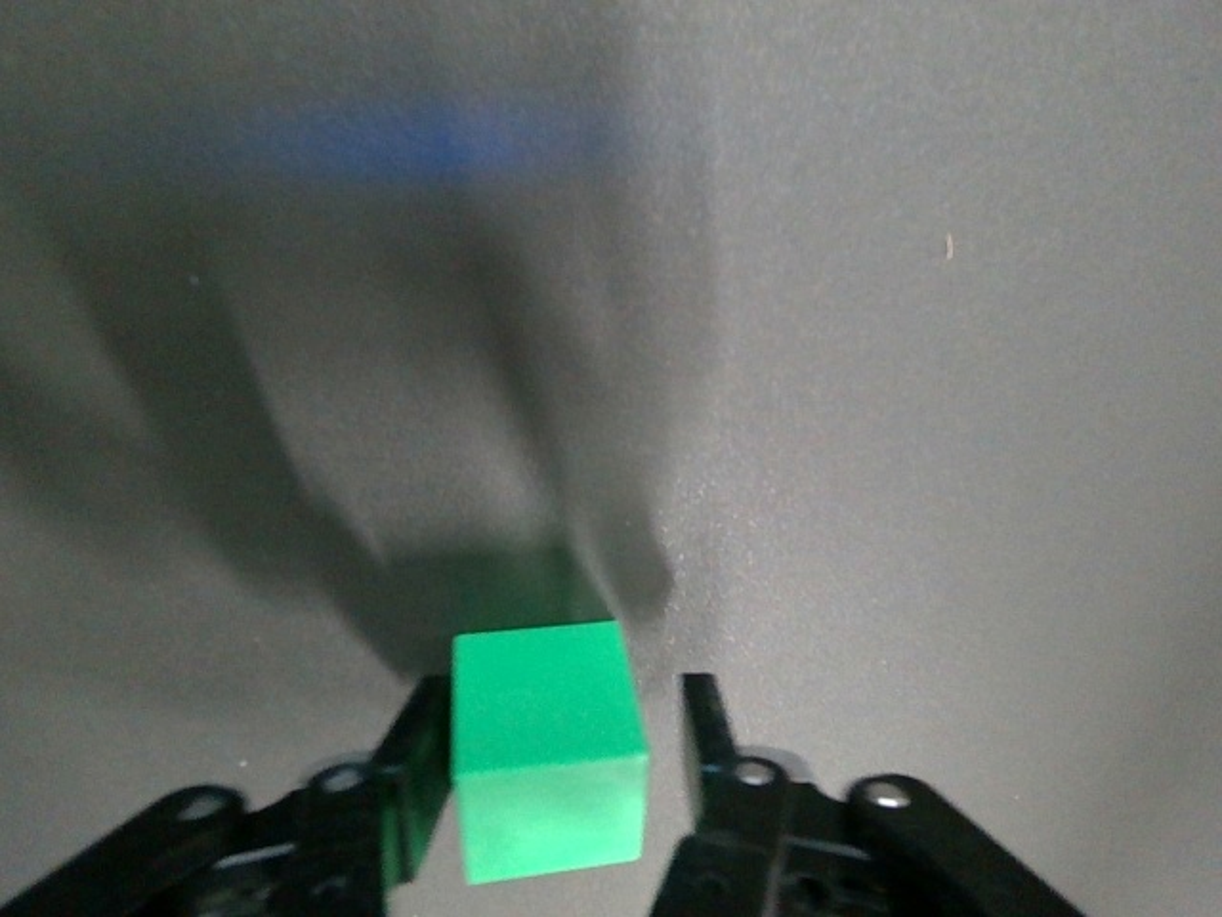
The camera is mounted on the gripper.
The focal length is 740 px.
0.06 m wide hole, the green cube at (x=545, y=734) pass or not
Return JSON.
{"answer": true}
